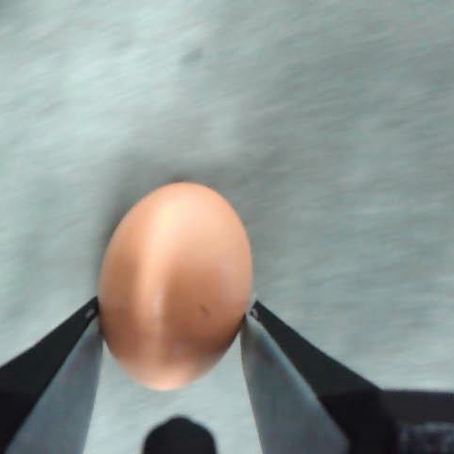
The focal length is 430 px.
How much jaw opening does the brown egg require?
roughly 4.1 cm

From where this photo was taken, how far away is the brown egg?
I'd estimate 10.3 cm.

